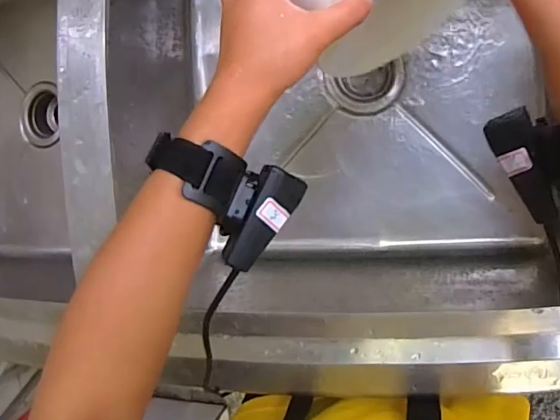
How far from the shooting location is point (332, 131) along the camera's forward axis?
0.687m

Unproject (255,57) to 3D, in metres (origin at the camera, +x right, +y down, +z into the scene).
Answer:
(-0.015, -0.090, 0.292)

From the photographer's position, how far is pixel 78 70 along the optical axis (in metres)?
0.504

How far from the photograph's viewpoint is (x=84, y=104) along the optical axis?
1.661 feet

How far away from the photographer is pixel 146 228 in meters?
0.270

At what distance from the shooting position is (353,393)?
0.494 m

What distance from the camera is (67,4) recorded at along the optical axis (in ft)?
1.625

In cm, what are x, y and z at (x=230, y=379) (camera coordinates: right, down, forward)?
(-5.2, 17.3, 50.2)

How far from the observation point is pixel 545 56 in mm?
241

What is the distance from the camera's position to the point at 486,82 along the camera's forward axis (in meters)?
0.628

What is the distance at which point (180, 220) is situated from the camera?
0.276m
